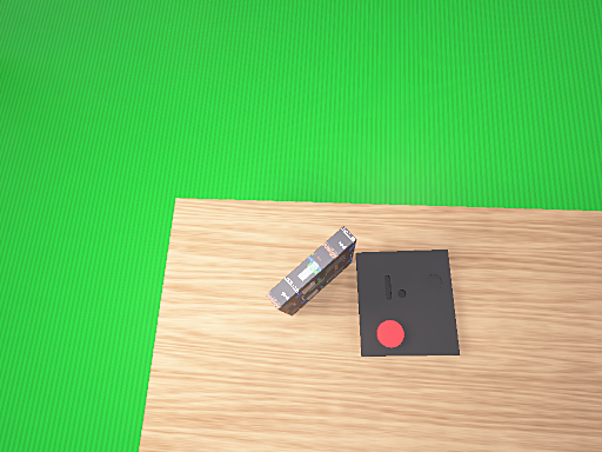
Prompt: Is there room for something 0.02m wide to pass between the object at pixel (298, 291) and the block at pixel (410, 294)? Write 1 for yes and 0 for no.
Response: 0

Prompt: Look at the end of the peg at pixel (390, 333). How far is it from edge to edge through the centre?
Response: Approx. 0.05m

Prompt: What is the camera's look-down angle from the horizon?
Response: Approx. 74°

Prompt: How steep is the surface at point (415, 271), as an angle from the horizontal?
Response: Approx. 0°

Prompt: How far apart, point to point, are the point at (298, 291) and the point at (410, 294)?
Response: Approx. 0.31m

